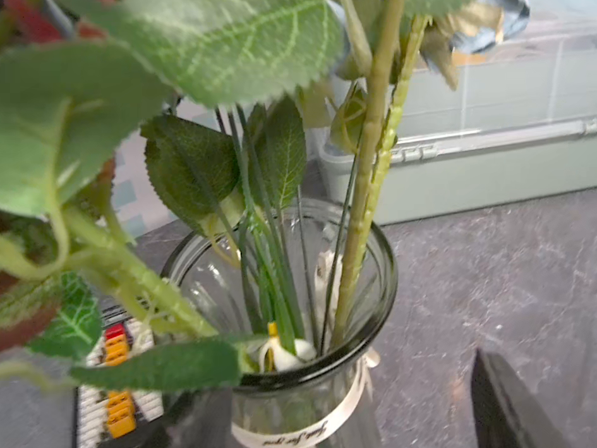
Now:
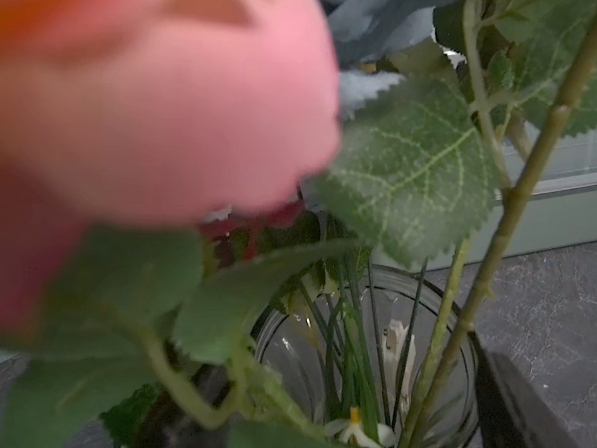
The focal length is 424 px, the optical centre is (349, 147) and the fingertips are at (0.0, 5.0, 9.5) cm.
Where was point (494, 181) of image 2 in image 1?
[335, 47]
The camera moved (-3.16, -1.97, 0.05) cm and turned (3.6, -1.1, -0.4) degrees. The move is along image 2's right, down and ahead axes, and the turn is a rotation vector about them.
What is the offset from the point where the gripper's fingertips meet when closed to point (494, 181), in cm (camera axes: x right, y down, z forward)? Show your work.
Match in image 1: (335, 47)
Lens distortion: small
Without the rotation = (335, 47) rotated by (-3.6, 1.1, 0.4) degrees = (344, 75)
Disparity in x = 344 - 494 = -150 px
Pixels from centre = 344 - 349 = -5 px
Depth = (focal length * move right - pixels from centre * move ahead) / disparity = (424 * (-3.16) - (-5) * 0.05) / (-150) = (-1339.84 - (-0.25)) / (-150) = -1339.59 / (-150) = 8.9 cm
Right of the camera = (x - centre x) * depth / focal length = (494 - 349) * 8.9 / 424 = 3.0 cm
Down from the camera = (y - centre y) * depth / focal length = (181 - 147) * 8.9 / 424 = 0.7 cm
From the fingertips = (right, down, depth) - fingertips = (3.0, 0.7, 8.9) - (0.0, 5.0, 9.5) = (3.0, -4.3, -0.6) cm
Would the fingertips close on that exact spot? no
